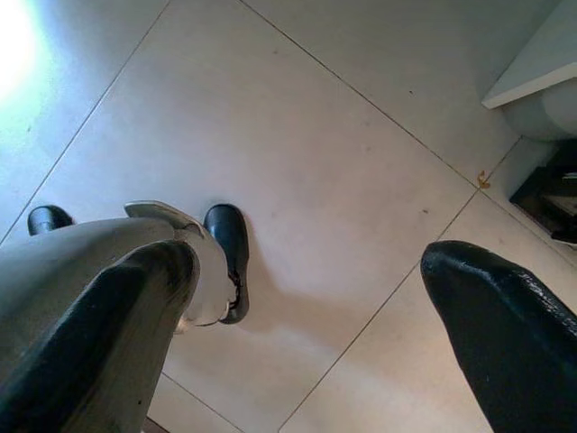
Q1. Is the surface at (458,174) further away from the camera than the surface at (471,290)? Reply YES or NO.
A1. YES

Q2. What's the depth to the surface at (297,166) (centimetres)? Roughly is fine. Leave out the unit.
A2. 60

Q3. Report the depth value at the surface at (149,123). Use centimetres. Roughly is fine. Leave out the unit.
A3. 59

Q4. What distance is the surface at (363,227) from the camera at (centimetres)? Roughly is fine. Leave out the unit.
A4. 61

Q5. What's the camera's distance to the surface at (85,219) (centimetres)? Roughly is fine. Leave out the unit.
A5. 62

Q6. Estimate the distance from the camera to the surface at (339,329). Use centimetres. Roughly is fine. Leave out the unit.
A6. 63

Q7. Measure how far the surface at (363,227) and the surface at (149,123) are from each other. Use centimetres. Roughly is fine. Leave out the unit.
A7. 39

